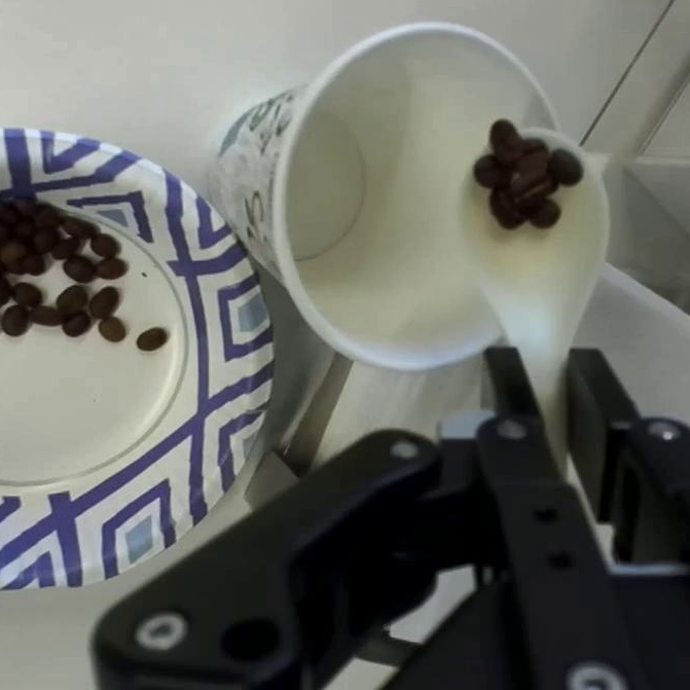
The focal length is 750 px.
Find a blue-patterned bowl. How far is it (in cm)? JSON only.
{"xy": [29, 412], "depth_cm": 26.4}
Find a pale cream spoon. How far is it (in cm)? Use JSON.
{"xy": [533, 304], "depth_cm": 18.8}
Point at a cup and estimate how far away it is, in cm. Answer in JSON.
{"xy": [331, 186], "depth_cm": 29.4}
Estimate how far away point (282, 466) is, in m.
0.297
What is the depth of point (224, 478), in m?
0.268
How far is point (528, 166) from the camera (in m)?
0.188
